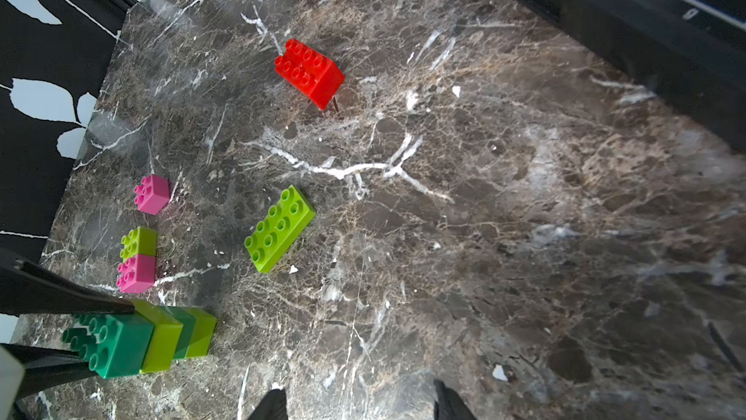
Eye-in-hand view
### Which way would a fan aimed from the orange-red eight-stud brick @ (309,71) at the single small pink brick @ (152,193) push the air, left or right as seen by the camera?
left

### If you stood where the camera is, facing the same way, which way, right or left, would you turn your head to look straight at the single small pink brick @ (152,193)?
left

